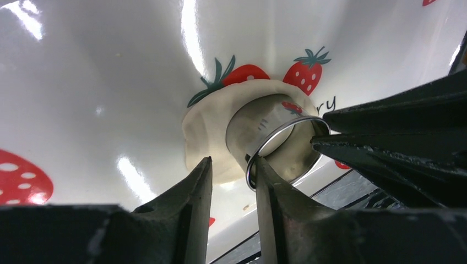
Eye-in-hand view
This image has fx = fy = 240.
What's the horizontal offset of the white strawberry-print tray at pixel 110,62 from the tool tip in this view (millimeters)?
Roughly 52 mm left.

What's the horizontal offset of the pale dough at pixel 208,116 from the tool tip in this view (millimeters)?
Roughly 15 mm left.

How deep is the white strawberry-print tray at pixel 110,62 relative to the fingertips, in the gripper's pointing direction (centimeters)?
About 0.8 cm along the axis.

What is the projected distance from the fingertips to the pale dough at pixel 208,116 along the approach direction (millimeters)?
About 15 mm, forward only.

